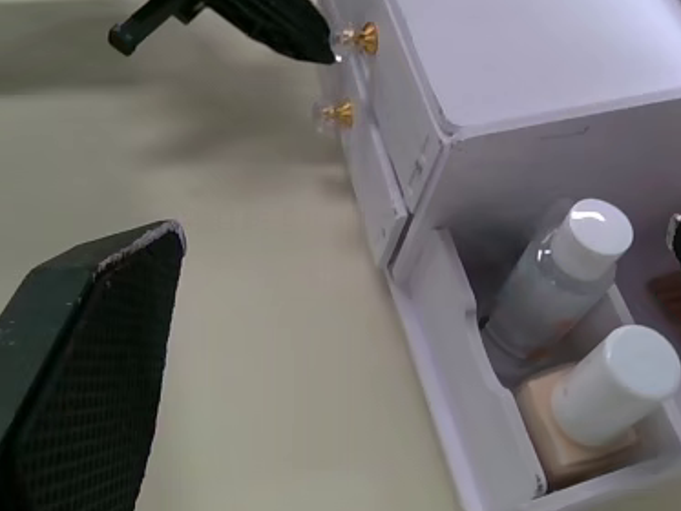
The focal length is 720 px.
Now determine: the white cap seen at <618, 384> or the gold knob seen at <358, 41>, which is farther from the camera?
The gold knob
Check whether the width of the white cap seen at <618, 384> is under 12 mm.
Nope
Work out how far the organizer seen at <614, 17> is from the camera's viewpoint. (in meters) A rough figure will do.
0.29 m
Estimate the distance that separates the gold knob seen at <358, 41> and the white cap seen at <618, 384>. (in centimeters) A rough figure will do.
17 cm
